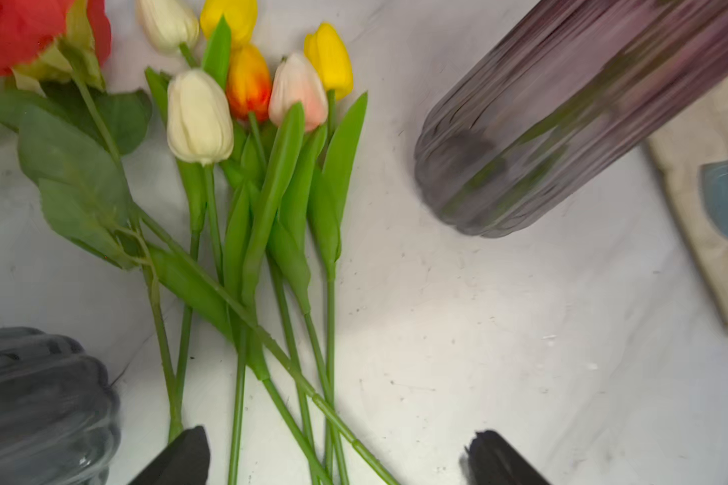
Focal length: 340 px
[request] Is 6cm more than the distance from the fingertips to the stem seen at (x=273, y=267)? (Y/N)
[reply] N
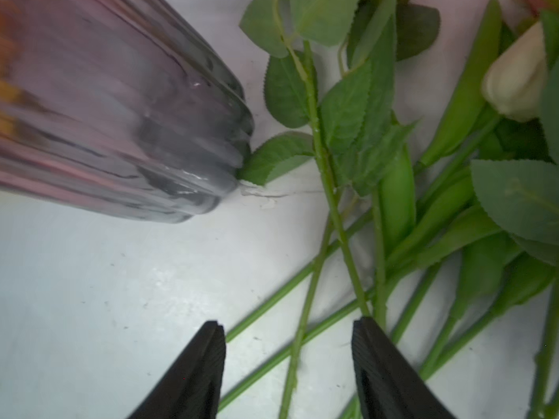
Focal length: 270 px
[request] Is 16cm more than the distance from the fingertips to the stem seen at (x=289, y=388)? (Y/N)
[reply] Y
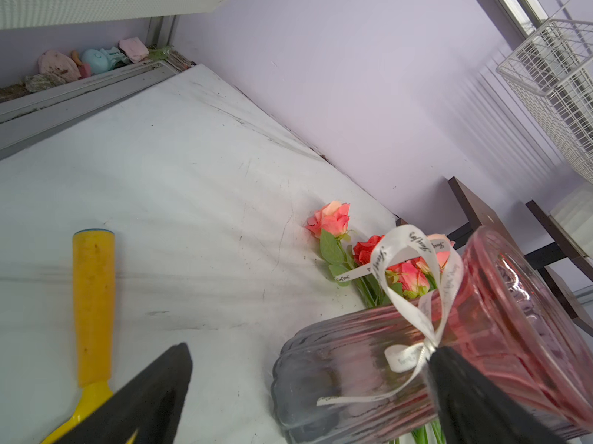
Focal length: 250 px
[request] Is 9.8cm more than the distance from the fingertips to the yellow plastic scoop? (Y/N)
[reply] N
